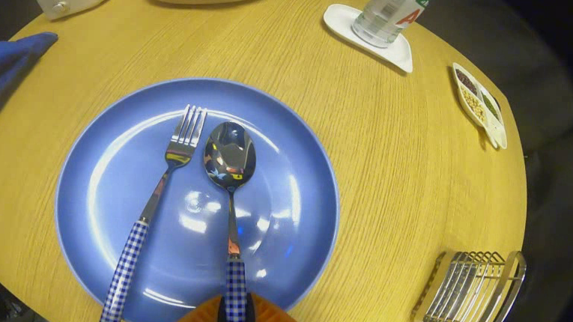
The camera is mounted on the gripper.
<question>Find a fork. Give the pixel, then the depth in centimeters.</question>
<answer>column 129, row 266, 11cm</answer>
<question>What depth does the camera see the point at column 227, row 135 at? A rough figure will do.</question>
<answer>17cm</answer>
<question>Point to the wooden table, then give the depth in centimeters.</question>
<answer>column 367, row 147, 23cm</answer>
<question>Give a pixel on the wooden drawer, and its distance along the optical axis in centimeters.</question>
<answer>I can't tell, because I don't see any wooden drawer.</answer>
<question>At which pixel can you see a blue plate, and how far away, in centimeters?</question>
<answer>column 112, row 147, 15cm</answer>
<question>Which one's nearer, the point at column 357, row 174 or the spoon?</question>
<answer>the spoon</answer>
<question>Which of the point at column 283, row 251 and the point at column 434, row 233 is at the greater distance from the camera?</question>
<answer>the point at column 434, row 233</answer>
